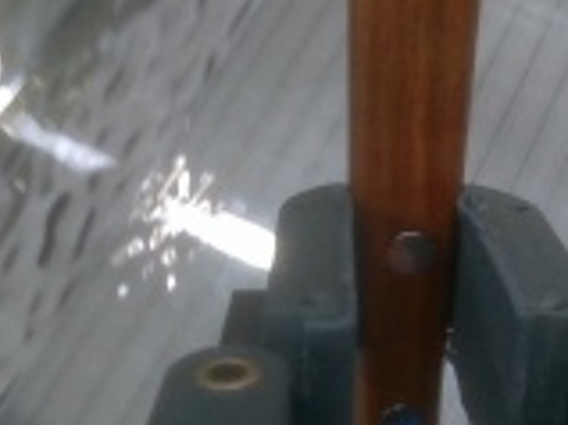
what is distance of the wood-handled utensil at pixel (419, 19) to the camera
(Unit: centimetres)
8
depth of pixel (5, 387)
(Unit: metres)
0.20
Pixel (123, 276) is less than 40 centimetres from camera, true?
Yes
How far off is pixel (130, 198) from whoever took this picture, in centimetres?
21
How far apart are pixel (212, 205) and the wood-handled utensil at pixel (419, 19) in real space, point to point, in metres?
0.14
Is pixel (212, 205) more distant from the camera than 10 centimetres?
Yes
